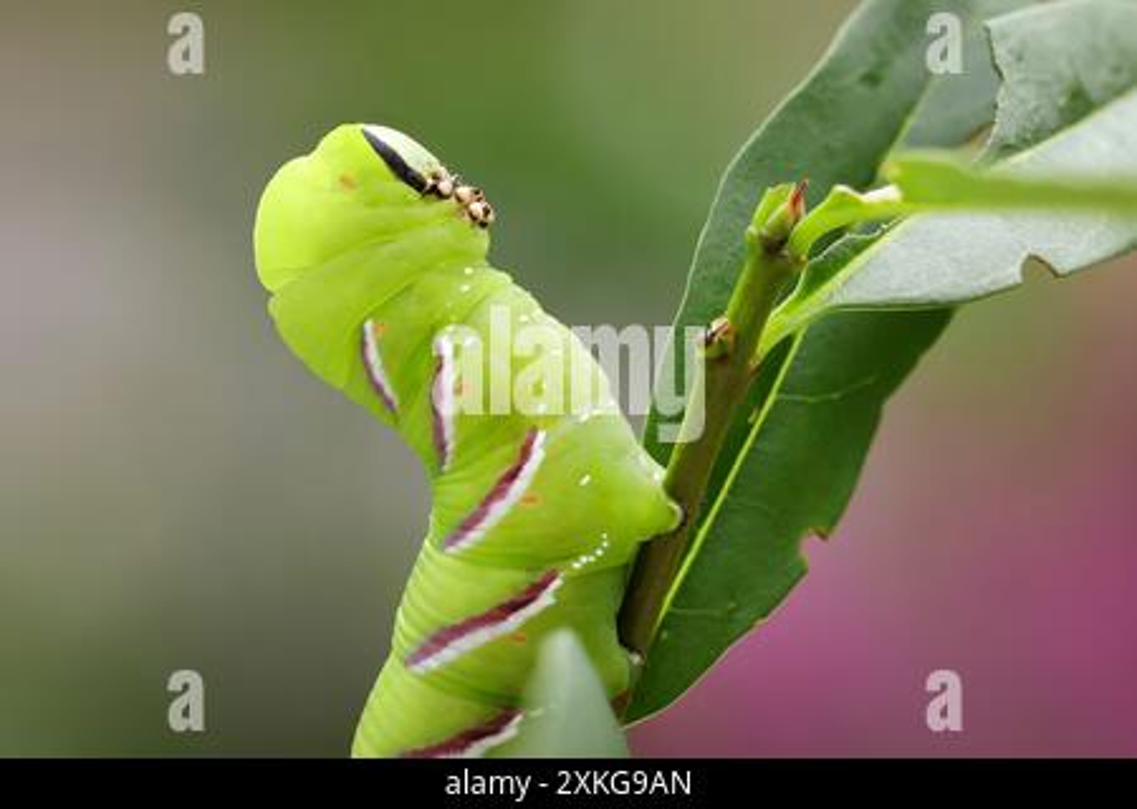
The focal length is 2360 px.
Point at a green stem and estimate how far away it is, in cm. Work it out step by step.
Pixel: (711, 410)
Endpoints: (630, 648), (787, 193)
Apparent size = √((787 − 630)² + (648 − 193)²) = 481 px
Real size ≈ 3.3 cm
Distance from the camera = focal length × real size ÷ apparent size = 2360 × 3.3 ÷ 481 = 16.2 cm
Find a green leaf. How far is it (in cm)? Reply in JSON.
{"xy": [567, 709], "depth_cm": 13.9}
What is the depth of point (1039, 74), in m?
0.18
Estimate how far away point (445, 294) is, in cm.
19.3
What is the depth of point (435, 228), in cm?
19.3
